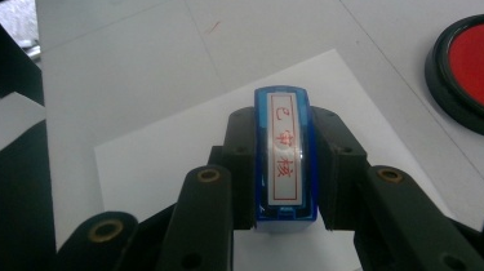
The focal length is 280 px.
How long is the white label at <284, 130> in actual size? Roughly 35 mm at its longest.
Along the viewing direction, how far away is the blue self-inking stamp at <285, 190>? Estimated at 83 mm.
how far away is the white label at <284, 130> from the camera in this shot Depth: 86 mm.
